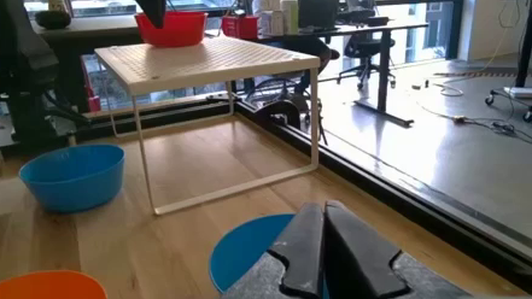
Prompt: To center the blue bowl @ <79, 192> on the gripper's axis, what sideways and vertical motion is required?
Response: Left: 24.7 cm; down: 14.2 cm

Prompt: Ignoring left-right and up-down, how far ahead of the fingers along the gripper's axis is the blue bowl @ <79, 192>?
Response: Around 30.5 cm

